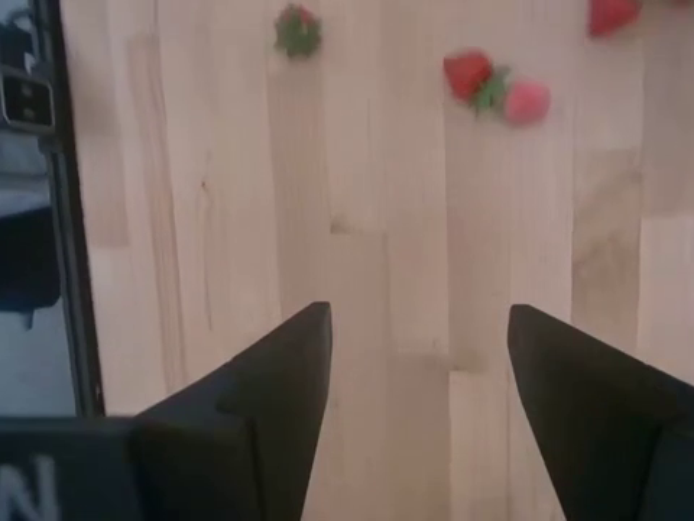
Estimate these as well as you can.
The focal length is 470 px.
- What distance is the point at column 236, row 407 from the camera at?
[A] 6.2cm
[B] 10.5cm
- [A] 6.2cm
- Is the point at column 493, row 323 further back in the scene than the point at column 570, row 392?
[A] Yes
[B] No
- [A] Yes
- Given the point at column 39, row 495 and the point at column 623, row 154, return the one closer to the camera.
[A] the point at column 39, row 495
[B] the point at column 623, row 154
- [A] the point at column 39, row 495
- Where along the depth axis is the point at column 581, row 220, counting from the camera?
[A] 12.2cm
[B] 34.0cm
[C] 17.2cm
[D] 24.2cm
- [B] 34.0cm
- Find the depth of the point at column 684, row 161.
[A] 62.6cm
[B] 31.9cm
- [B] 31.9cm
- How far are the point at column 684, row 161 and the point at column 581, row 220 from each other?
[A] 4.1cm
[B] 8.0cm
[C] 2.1cm
- [B] 8.0cm
